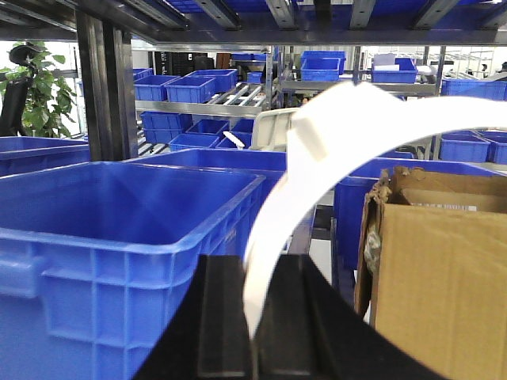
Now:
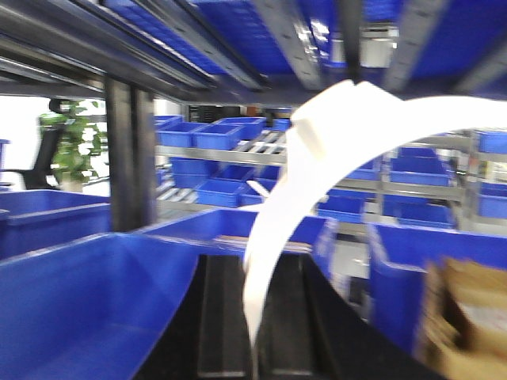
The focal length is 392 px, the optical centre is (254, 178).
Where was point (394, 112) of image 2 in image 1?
on the gripper
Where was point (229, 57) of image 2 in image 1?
out of view
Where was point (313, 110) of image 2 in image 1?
on the gripper
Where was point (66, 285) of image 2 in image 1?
[60, 203]
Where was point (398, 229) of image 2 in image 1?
hidden
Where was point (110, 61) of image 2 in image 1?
out of view
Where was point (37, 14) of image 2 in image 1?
out of view
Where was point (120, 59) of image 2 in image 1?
out of view
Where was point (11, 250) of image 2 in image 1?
out of view
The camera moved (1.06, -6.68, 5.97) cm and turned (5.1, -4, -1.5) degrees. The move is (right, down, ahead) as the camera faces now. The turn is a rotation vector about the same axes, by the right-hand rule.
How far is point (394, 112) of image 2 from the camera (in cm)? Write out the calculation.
In image 1: it moves with the camera, so can't triangulate
Depth ~ 10.0 cm
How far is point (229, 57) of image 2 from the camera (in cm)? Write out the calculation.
In image 1: out of view, so can't triangulate
Depth ~ 74.8 cm
